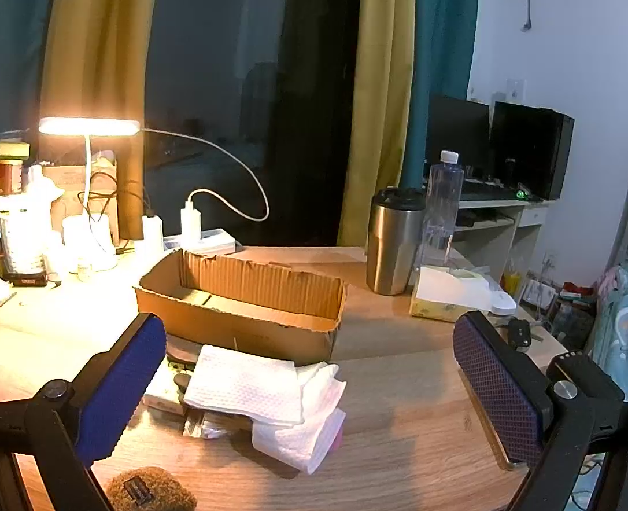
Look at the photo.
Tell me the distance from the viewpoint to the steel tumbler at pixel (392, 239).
540 millimetres.
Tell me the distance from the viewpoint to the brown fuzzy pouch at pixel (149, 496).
205 millimetres.
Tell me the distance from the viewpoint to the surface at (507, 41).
1652 millimetres.
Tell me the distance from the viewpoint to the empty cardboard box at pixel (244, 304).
518 millimetres.
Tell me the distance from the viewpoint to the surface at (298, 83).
1094 millimetres.
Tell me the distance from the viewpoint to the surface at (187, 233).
646 millimetres.
